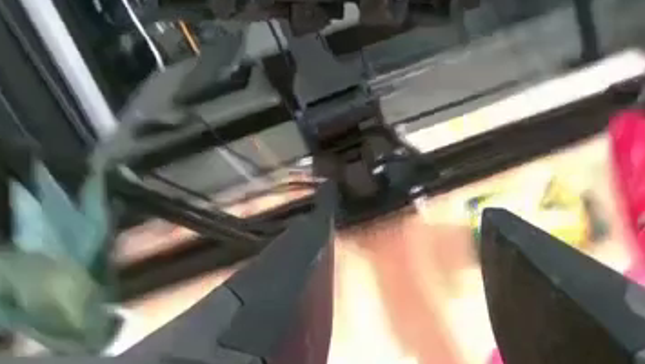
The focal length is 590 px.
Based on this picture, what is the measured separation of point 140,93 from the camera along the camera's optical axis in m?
1.324

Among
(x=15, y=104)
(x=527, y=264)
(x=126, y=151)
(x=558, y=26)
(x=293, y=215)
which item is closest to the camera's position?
(x=527, y=264)

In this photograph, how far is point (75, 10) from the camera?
3.466m

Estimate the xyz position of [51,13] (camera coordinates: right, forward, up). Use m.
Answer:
(-1.501, 3.276, 0.936)

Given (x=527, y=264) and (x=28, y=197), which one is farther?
(x=28, y=197)

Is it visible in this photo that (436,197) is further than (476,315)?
Yes

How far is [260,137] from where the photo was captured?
103.7 cm

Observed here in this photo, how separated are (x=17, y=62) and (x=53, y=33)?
0.327 meters

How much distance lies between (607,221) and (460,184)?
179mm

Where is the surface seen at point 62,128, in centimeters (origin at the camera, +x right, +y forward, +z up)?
(-138.9, 321.9, 29.2)

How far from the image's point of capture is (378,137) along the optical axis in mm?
666

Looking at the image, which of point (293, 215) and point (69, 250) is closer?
point (69, 250)

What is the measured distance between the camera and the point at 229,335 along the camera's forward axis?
2.49 inches

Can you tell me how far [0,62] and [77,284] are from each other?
9.564ft

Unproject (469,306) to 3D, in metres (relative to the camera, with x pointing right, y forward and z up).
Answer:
(0.123, 0.494, -0.103)

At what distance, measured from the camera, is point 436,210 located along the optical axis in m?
0.636

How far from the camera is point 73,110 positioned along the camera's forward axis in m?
3.304

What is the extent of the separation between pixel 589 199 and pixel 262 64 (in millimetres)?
670

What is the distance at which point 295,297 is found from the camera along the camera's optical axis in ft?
0.234

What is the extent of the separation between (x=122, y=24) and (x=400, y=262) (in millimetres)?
3417

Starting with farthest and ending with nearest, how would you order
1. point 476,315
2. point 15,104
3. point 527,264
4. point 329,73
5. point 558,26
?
point 558,26 → point 15,104 → point 329,73 → point 476,315 → point 527,264

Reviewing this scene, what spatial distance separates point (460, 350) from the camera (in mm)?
458

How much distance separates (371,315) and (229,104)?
617 millimetres
